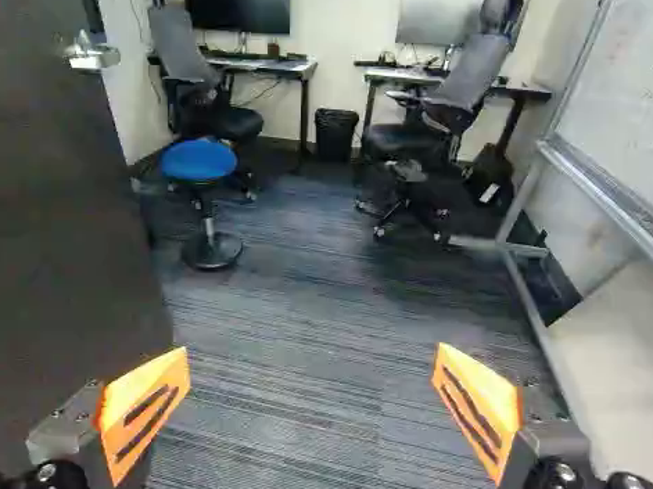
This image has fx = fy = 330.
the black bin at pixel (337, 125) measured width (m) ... 0.32
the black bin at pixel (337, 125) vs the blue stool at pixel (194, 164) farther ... black bin
